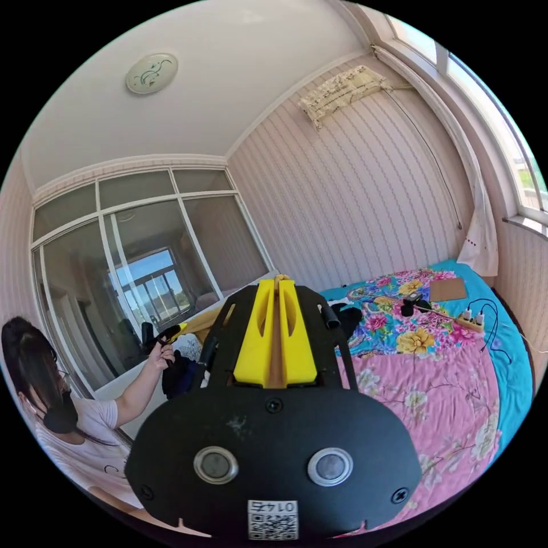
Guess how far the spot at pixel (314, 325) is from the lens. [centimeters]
About 7.9 cm
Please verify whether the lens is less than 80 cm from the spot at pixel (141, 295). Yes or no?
No
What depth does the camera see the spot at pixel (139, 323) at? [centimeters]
About 120.1 cm
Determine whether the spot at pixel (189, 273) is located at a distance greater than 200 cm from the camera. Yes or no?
No
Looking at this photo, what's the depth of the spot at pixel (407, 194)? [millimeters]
About 1127 mm
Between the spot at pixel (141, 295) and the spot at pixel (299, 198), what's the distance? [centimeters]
About 212.4 cm
